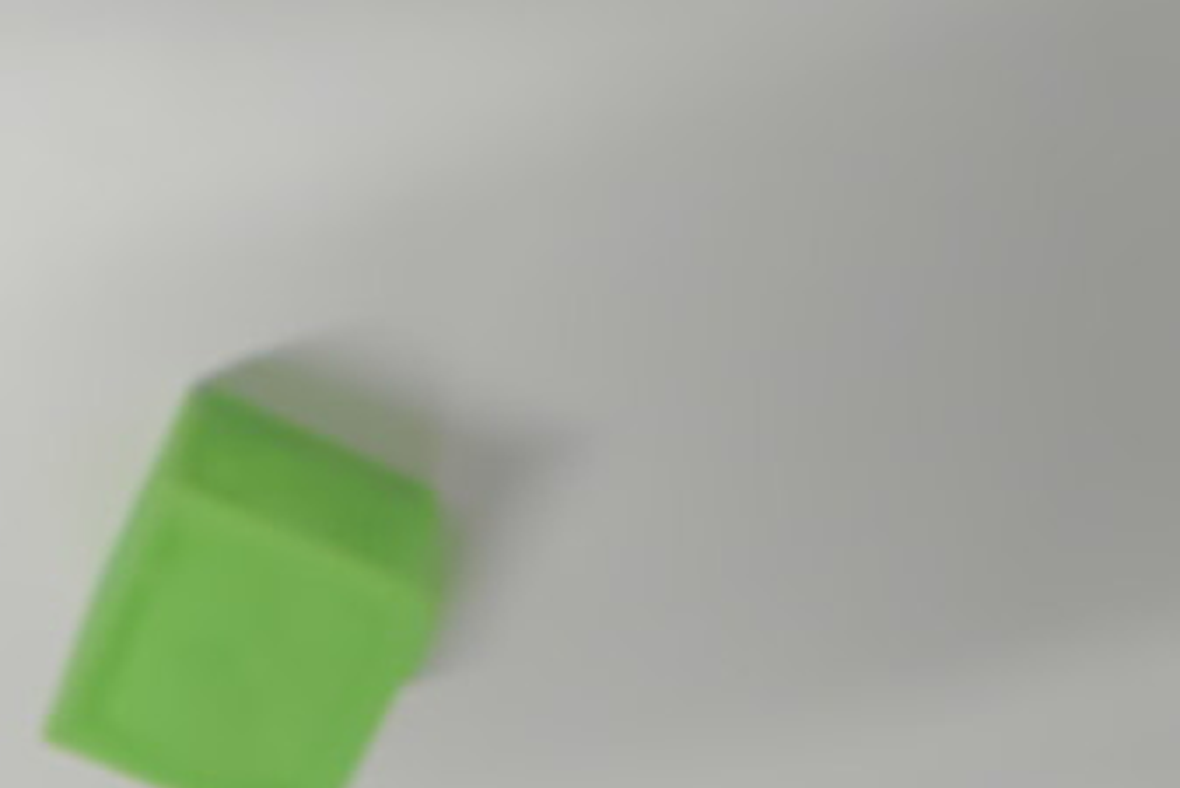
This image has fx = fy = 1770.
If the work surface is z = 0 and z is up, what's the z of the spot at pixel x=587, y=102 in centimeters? approx. 0.0 centimeters
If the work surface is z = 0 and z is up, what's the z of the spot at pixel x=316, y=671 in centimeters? approx. 5.3 centimeters
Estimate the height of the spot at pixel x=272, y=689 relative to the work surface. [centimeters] approx. 5.3 centimeters
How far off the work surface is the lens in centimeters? approx. 33.5 centimeters
